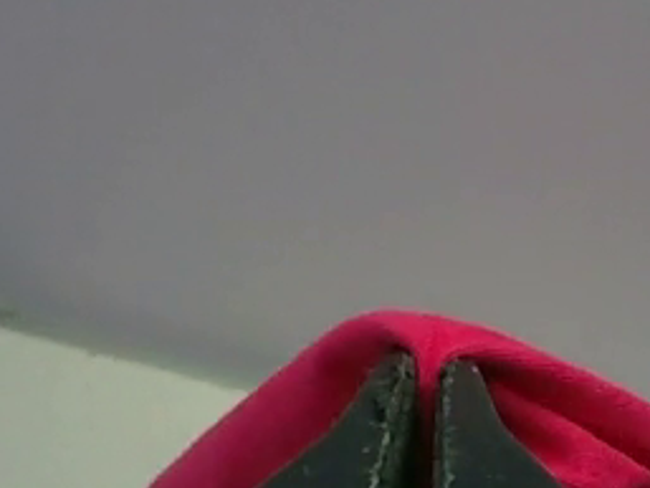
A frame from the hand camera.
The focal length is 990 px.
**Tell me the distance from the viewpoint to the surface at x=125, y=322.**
947 millimetres

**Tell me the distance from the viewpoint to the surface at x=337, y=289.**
890 millimetres

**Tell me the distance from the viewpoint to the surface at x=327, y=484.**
94 millimetres

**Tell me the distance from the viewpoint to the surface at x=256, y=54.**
770 millimetres

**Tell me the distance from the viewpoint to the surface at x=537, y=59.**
735 millimetres

